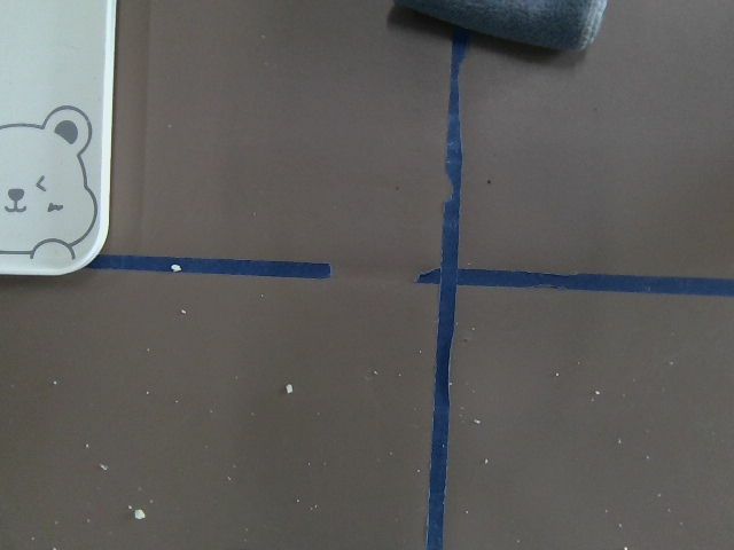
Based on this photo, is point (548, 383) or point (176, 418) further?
point (176, 418)

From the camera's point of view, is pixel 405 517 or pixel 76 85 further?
pixel 76 85

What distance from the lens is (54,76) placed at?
35.4 centimetres

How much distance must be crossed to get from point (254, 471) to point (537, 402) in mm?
179

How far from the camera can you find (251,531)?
332mm

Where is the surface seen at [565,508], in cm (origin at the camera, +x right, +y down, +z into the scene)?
(11.5, 13.7, 30.9)

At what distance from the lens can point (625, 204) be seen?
0.308 m

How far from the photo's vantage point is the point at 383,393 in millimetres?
324

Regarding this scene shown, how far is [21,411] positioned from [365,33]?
1.101 feet

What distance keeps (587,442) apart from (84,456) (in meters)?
0.318

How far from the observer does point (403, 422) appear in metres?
0.322

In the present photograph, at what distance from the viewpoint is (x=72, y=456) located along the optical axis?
1.145ft

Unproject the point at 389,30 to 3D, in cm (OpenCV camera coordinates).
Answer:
(1.3, -15.0, 32.8)

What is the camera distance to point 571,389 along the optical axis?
0.310 meters

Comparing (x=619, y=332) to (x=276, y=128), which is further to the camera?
(x=276, y=128)

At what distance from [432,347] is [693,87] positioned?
0.699 ft

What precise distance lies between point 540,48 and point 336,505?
0.994 ft

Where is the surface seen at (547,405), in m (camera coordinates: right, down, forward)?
(0.105, 0.078, 0.312)

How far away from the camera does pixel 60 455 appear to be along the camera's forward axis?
35.0 cm

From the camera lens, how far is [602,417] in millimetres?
308

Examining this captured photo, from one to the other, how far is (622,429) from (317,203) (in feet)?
0.737
